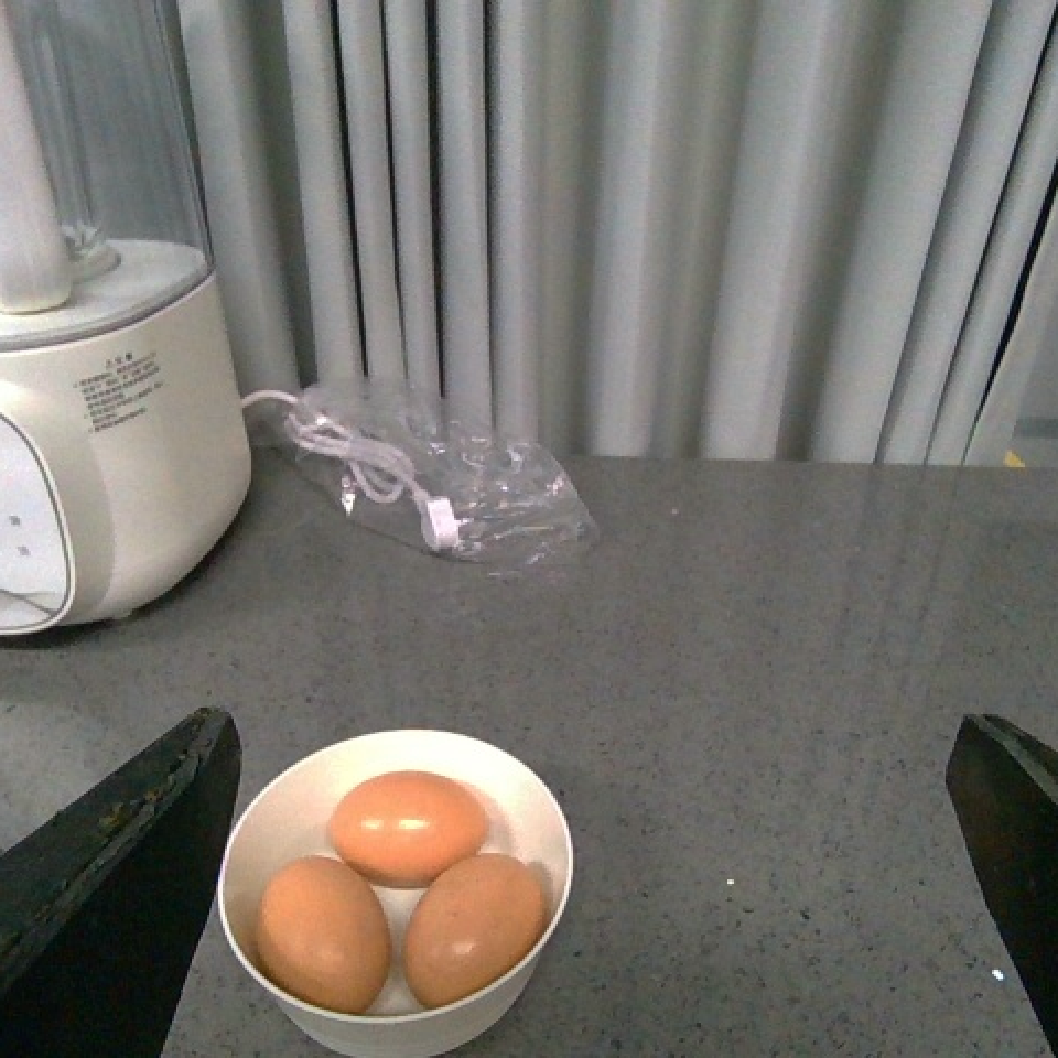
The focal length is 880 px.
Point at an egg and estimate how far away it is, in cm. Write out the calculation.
Position in the image: (322, 926)
Endpoints: (260, 900), (388, 964)
Apparent size = sqrt((388 - 260)^2 + (964 - 900)^2) = 143 px
Real size ≈ 4.8 cm
Depth = focal length * real size / apparent size = 880 * 4.8 / 143 = 29.5 cm
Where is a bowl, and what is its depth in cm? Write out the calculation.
Position in the image: (283, 821)
Endpoints: (288, 771), (515, 999)
Apparent size = sqrt((515 - 288)^2 + (999 - 771)^2) = 322 px
Real size ≈ 11.5 cm
Depth = focal length * real size / apparent size = 880 * 11.5 / 322 = 31.4 cm
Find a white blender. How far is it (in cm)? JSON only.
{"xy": [25, 439], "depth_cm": 38.8}
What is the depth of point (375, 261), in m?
0.599
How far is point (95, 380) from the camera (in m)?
0.404
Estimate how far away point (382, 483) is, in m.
0.600
